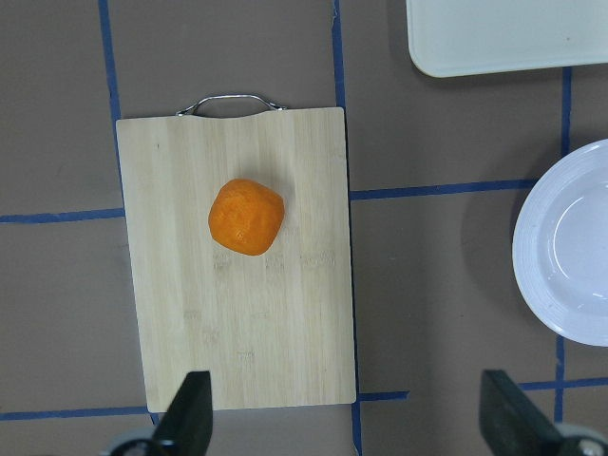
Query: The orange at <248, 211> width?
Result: Roughly 6.7 centimeters.
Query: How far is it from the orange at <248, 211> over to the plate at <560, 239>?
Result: Just about 34.1 centimeters.
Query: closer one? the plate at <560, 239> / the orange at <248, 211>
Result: The orange.
